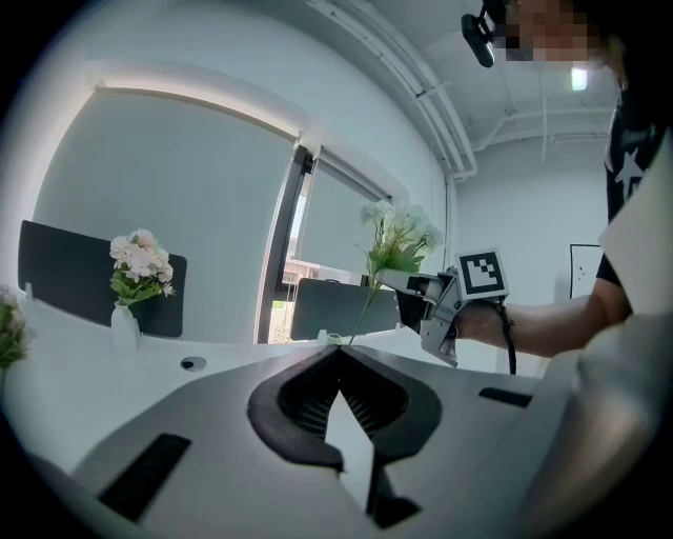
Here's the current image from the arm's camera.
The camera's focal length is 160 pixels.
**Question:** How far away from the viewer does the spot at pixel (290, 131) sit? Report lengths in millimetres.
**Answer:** 643mm or so.

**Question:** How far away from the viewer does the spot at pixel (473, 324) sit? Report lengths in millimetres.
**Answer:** 165mm or so.

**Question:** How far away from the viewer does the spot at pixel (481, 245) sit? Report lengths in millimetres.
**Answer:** 1565mm or so.

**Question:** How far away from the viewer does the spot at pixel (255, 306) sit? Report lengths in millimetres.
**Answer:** 614mm or so.

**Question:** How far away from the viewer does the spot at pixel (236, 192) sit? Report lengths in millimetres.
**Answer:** 537mm or so.

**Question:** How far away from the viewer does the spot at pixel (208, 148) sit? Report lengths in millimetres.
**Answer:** 442mm or so.

